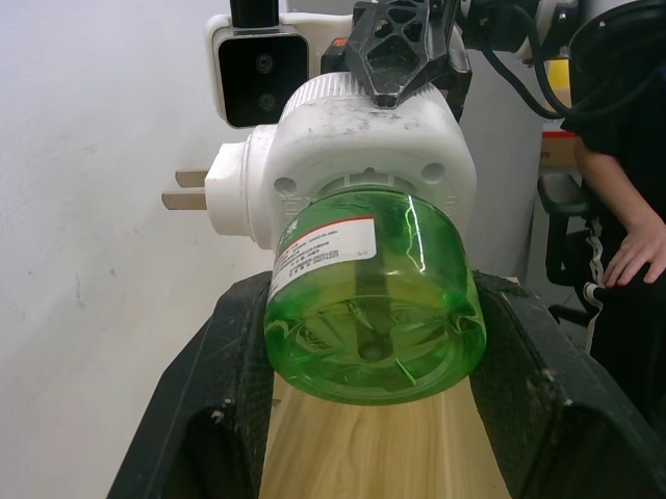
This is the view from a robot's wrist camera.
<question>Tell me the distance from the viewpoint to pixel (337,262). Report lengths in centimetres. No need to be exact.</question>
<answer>7 cm.</answer>
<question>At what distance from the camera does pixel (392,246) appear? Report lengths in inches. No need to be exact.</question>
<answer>3 in.</answer>
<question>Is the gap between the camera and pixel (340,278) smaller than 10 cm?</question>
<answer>Yes.</answer>
